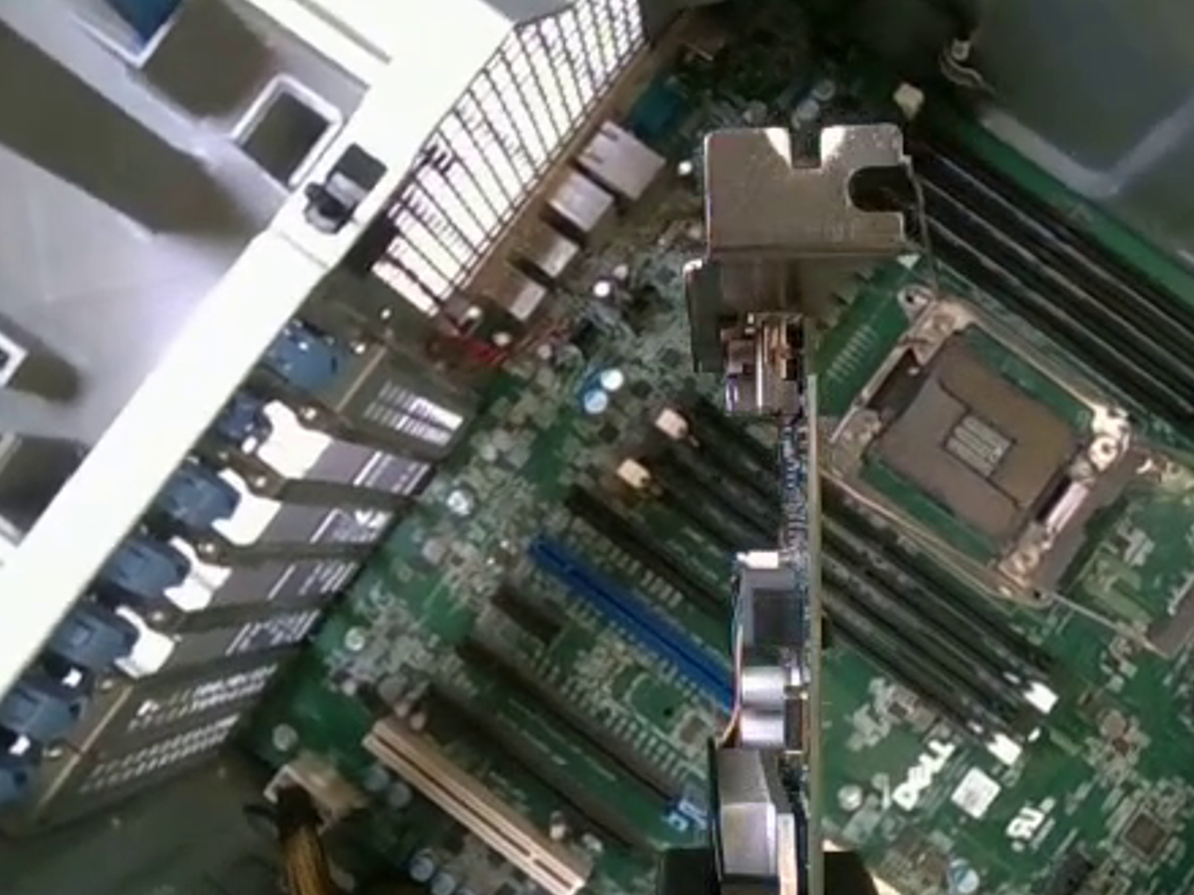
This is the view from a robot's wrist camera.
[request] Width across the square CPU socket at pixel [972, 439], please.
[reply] 2 inches.
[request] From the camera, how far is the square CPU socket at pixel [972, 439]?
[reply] 14 inches.
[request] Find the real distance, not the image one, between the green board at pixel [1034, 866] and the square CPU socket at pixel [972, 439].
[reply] 6 inches.
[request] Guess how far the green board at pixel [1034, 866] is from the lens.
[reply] 14 inches.
